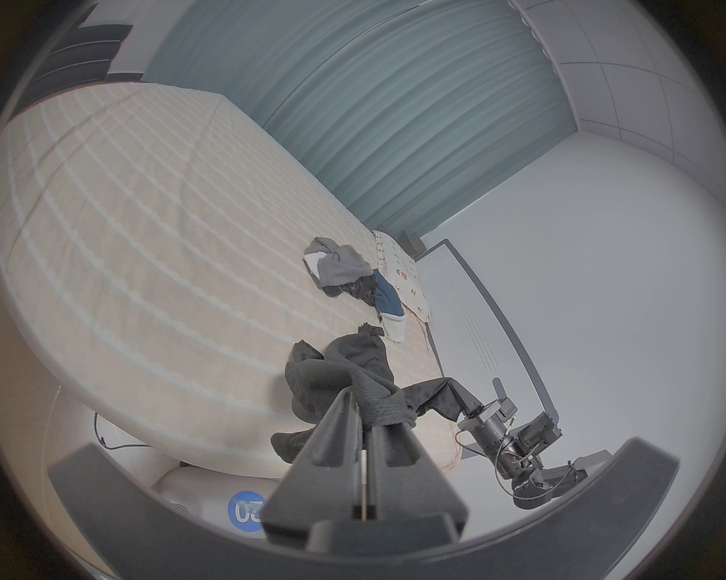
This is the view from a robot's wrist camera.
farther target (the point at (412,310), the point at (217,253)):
point at (412,310)
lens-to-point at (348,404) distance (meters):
0.078
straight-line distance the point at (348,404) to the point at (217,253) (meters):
0.427
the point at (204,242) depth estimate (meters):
0.337
